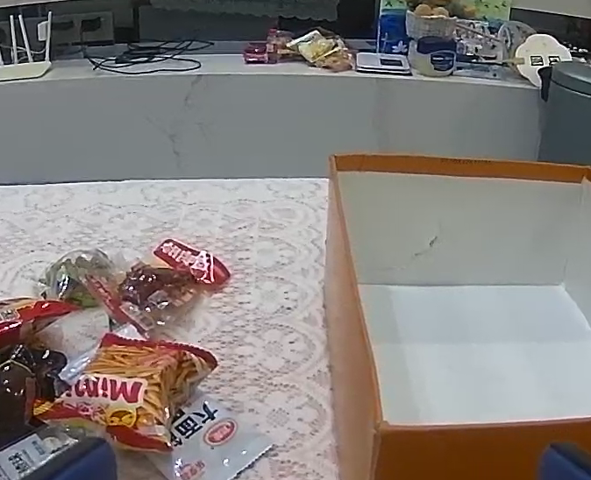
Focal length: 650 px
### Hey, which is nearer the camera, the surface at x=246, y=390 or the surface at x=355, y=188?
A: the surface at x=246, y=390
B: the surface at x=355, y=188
A

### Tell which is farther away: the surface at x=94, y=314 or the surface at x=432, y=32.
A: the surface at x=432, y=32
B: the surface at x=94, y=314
A

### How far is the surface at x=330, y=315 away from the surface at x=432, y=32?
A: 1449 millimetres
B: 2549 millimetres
A

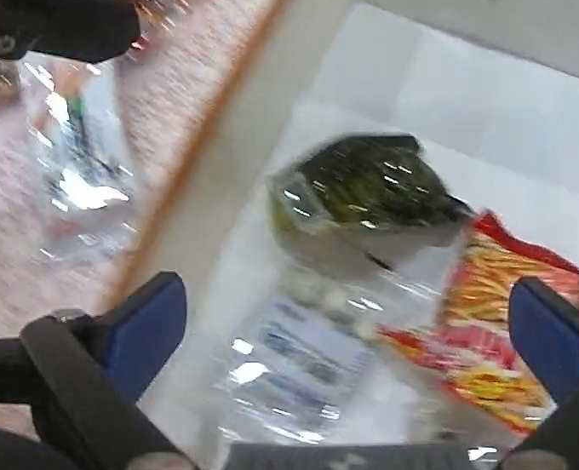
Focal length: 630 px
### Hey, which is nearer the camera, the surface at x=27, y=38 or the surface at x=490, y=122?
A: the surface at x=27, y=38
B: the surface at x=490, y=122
A

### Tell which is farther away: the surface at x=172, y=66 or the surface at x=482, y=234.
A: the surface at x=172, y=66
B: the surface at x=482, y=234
A

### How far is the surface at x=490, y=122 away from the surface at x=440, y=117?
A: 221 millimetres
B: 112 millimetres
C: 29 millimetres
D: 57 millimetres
C

